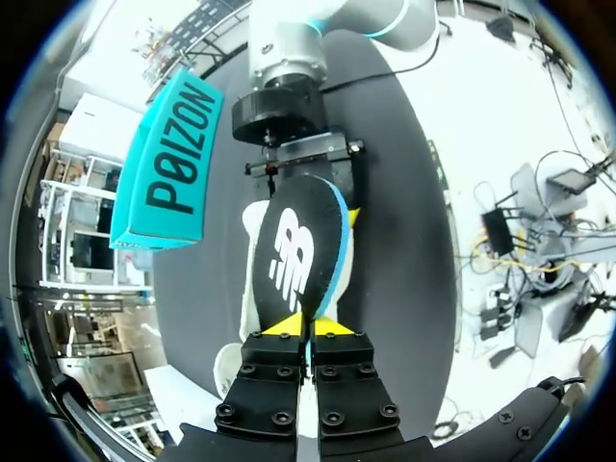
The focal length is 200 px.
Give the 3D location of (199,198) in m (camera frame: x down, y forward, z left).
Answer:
(-0.075, 0.360, 0.218)

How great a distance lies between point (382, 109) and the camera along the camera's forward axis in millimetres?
232

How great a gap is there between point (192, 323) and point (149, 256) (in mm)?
2030

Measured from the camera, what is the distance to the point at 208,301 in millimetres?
338

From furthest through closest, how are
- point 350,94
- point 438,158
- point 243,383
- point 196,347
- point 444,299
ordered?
1. point 438,158
2. point 196,347
3. point 350,94
4. point 444,299
5. point 243,383

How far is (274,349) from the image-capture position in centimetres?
7.4

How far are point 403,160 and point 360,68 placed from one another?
0.656 ft

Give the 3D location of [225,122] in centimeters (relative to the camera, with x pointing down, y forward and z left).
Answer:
(-26.0, 38.5, 19.1)

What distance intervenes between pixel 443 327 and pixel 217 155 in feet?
1.591

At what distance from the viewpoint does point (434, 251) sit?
0.627 ft

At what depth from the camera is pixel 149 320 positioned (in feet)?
6.889

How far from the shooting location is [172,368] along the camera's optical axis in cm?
40.4

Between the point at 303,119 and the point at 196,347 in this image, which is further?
the point at 196,347

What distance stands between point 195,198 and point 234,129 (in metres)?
0.264

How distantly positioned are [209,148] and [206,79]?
46.1cm

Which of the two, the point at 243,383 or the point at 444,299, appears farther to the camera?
the point at 444,299

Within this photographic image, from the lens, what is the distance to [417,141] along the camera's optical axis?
0.209 meters

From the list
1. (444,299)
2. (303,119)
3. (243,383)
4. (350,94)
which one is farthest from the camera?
(350,94)

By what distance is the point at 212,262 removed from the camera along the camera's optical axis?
0.340m

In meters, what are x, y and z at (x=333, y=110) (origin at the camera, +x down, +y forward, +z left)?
(-0.191, 0.265, -0.037)

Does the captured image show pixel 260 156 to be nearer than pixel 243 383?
No

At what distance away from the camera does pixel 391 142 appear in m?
0.224

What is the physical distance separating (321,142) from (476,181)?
0.981 metres
